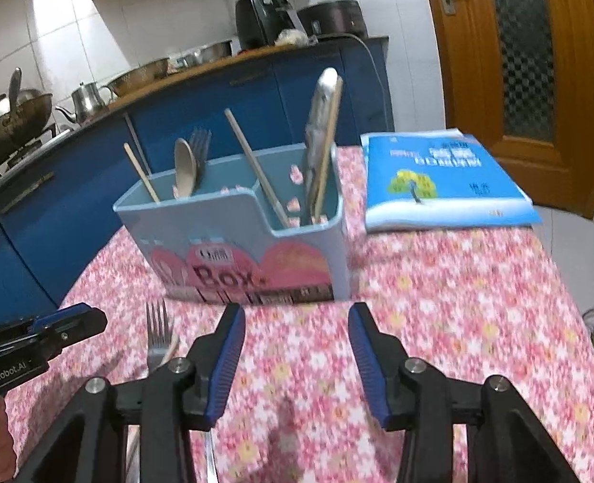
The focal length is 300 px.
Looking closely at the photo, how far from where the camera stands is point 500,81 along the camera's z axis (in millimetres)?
863

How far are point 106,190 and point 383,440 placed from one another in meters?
0.675

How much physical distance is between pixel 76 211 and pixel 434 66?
1490mm

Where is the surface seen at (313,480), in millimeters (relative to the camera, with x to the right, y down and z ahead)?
(9, 131, 122)

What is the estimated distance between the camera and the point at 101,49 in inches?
29.30

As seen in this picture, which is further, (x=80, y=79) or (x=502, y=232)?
(x=80, y=79)

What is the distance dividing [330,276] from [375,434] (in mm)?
119

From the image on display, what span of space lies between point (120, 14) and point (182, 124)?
73.1 centimetres

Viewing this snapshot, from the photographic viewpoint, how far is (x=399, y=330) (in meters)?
0.190

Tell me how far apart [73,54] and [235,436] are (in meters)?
1.235

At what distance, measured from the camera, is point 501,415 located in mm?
52

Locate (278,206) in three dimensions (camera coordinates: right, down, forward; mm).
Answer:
(-16, -30, 246)

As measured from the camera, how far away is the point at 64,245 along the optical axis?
1.650 feet

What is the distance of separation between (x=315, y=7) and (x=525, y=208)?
50.70 inches

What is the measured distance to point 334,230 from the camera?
0.196m

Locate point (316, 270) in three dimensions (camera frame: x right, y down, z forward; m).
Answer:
(0.015, 0.021, 0.214)

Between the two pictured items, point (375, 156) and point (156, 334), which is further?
point (375, 156)

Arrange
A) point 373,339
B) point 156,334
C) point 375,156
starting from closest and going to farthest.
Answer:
point 373,339 → point 156,334 → point 375,156

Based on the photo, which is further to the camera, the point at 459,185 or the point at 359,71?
the point at 359,71

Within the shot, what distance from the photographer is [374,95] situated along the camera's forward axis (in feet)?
3.984

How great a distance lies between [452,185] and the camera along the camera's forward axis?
0.309 metres

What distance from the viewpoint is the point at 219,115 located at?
71.7 centimetres

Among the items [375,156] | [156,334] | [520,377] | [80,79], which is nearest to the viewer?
[520,377]
